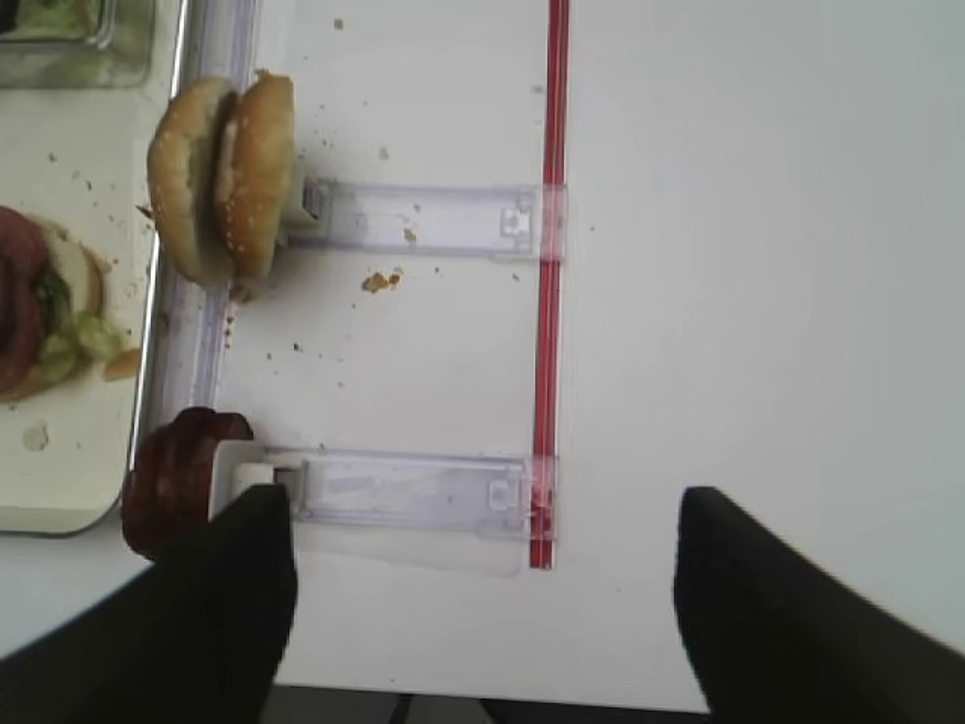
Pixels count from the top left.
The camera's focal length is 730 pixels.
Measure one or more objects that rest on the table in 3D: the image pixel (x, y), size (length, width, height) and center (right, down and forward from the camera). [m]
clear plastic holder: [495, 222], [0.132, 0.035, 0.022], [-0.027, -0.072, 0.351] m

